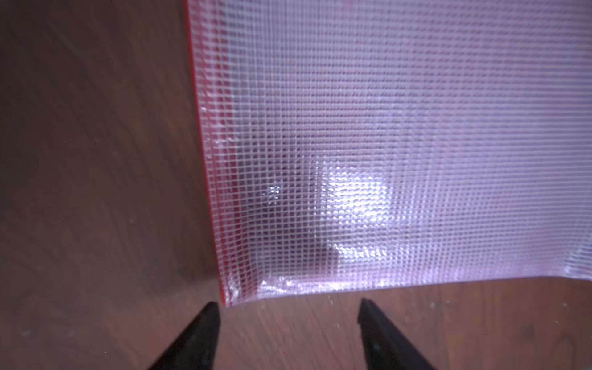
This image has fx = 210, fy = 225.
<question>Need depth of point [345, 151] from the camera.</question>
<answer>9.8cm.</answer>
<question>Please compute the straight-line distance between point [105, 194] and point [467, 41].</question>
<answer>17.5cm.</answer>
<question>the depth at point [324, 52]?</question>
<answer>8.6cm.</answer>
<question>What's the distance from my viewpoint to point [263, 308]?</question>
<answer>12.1cm.</answer>
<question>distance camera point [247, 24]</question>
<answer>8.2cm.</answer>
